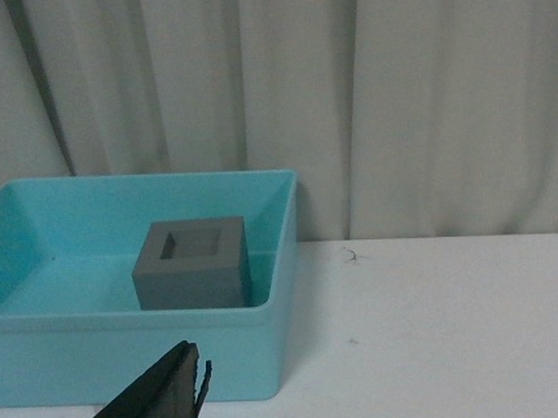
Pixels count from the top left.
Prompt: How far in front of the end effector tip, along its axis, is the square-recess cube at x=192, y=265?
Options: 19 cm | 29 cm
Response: 29 cm

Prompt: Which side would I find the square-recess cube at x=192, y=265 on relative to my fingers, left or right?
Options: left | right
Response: left

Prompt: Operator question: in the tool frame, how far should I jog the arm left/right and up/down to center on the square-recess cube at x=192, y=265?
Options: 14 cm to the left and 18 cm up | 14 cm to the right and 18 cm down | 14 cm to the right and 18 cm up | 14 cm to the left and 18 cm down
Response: 14 cm to the left and 18 cm down

